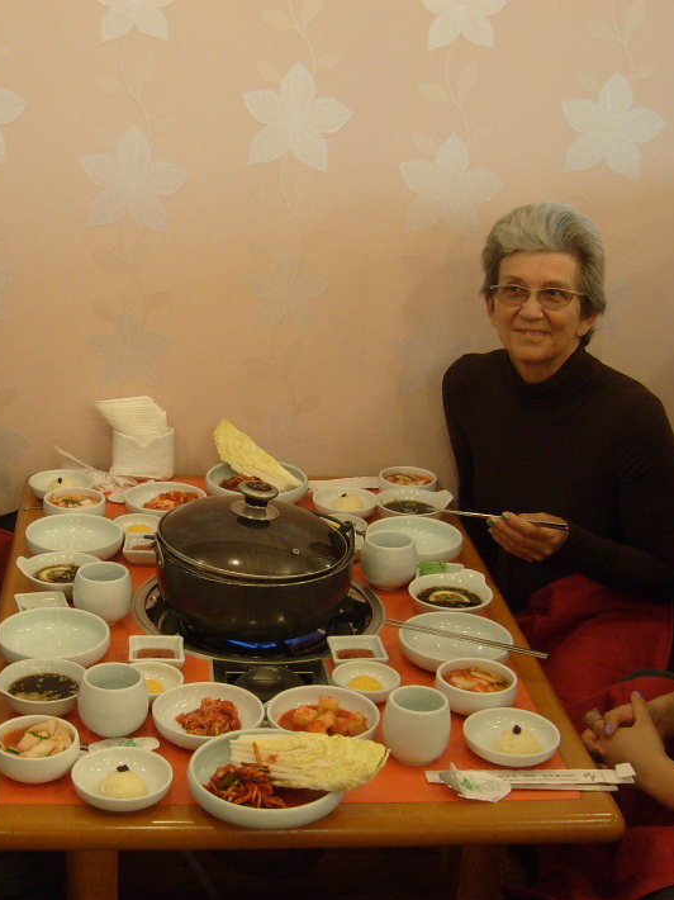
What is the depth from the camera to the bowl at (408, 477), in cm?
228.2
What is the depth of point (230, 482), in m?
2.219
